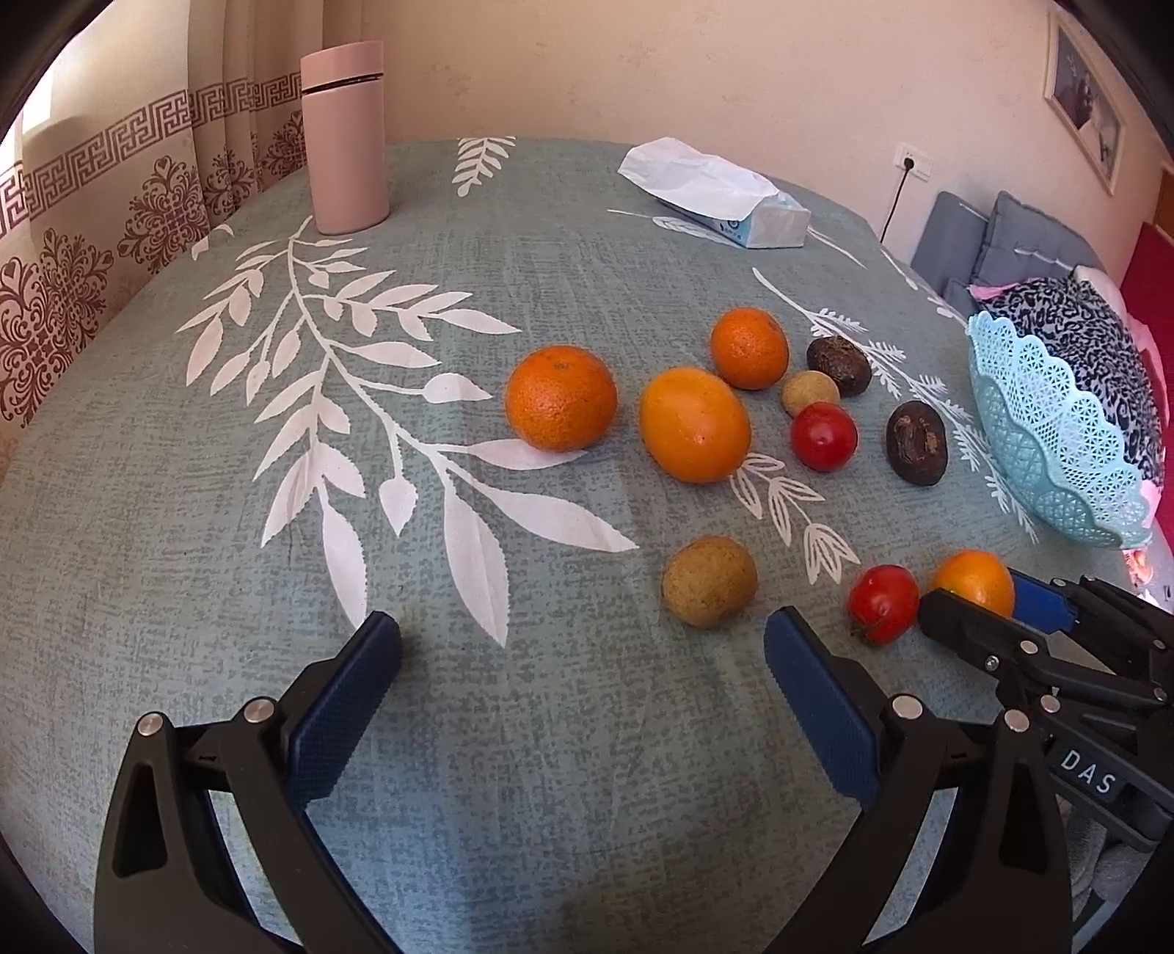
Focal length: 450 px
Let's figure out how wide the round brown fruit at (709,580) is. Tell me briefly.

Something like 1.1 in.

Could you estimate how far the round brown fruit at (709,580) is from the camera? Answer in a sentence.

It's 4.6 in away.

